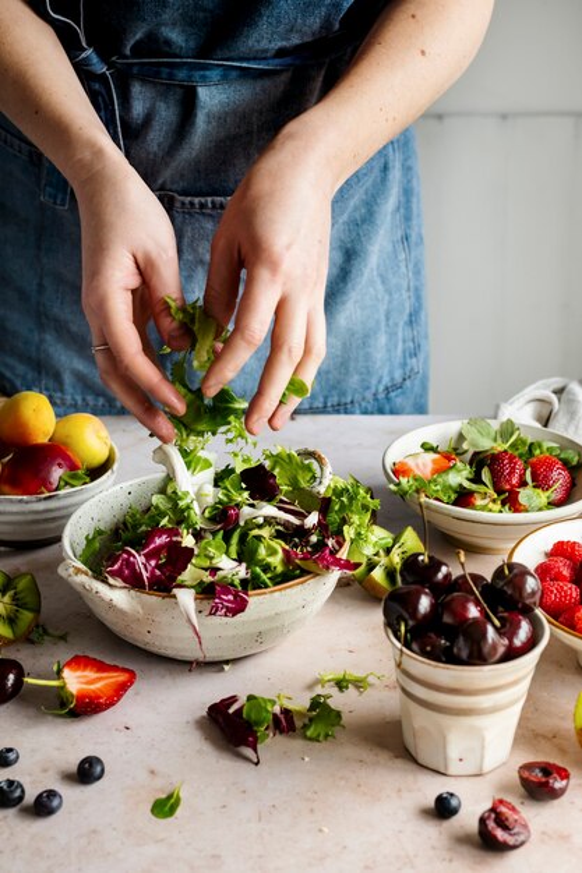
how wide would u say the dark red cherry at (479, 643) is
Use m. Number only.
0.029
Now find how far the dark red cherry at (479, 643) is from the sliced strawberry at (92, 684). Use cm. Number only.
23.0
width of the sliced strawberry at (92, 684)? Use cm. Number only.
3.2
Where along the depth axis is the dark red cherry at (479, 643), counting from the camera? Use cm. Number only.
79.3
